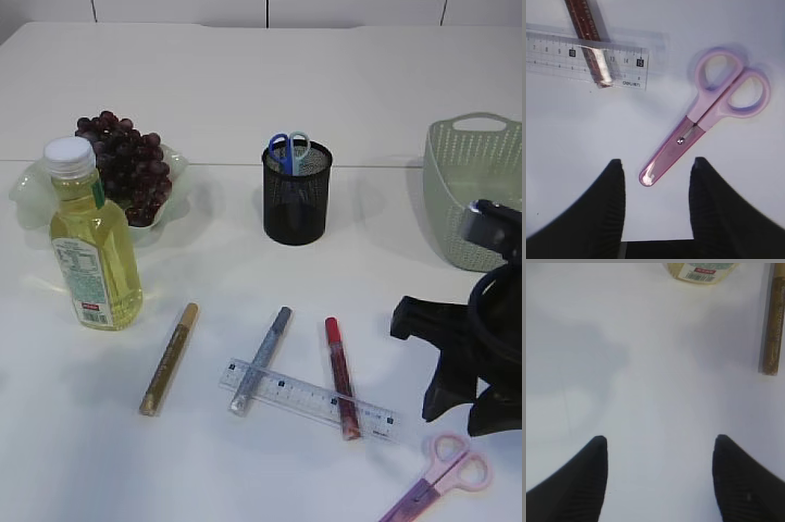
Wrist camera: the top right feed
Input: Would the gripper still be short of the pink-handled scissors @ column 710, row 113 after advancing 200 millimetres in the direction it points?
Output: Nope.
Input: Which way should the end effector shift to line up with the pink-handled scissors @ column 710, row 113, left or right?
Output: right
